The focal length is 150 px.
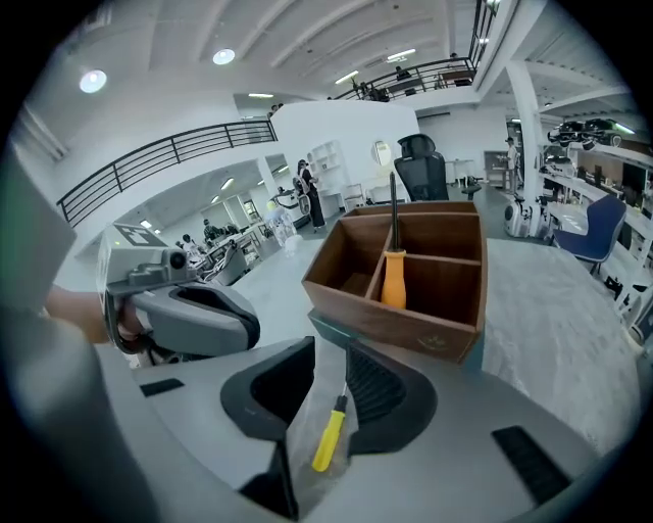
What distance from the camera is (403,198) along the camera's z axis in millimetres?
3123

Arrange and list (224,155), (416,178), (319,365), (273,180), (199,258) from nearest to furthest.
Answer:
(319,365) → (416,178) → (199,258) → (224,155) → (273,180)

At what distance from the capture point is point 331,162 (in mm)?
3590

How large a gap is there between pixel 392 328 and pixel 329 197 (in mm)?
4277

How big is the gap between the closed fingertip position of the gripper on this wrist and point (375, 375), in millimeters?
49

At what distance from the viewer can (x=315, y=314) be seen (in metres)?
0.244

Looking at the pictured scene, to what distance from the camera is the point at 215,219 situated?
448.7cm

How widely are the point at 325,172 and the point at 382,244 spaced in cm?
432.1

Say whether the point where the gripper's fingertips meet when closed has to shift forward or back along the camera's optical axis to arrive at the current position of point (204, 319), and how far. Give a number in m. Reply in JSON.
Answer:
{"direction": "back", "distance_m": 0.029}

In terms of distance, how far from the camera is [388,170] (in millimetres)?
3069

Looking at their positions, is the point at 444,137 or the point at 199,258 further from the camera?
the point at 444,137

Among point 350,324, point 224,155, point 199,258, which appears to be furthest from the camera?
point 224,155

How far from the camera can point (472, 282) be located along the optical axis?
4.40 inches

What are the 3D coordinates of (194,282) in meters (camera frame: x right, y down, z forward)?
(-0.145, 0.020, 0.132)

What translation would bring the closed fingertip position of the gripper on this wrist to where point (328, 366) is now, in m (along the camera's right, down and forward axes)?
(0.004, 0.118, 0.123)

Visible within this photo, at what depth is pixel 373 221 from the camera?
0.203 metres

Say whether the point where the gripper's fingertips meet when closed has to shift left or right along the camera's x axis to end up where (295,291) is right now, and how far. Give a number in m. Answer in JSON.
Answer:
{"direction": "left", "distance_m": 0.094}

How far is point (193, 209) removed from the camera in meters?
3.915

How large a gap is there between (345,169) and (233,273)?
3.604m

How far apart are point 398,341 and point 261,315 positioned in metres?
0.364

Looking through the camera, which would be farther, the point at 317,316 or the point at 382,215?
the point at 317,316

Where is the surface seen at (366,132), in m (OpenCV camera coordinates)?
(0.825, -2.944, 2.798)

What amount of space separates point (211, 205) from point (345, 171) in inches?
177.70

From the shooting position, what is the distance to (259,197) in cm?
486.9

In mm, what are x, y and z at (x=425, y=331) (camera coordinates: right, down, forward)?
(80, 57, 110)

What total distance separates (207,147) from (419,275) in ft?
16.510

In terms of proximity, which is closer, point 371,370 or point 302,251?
point 371,370
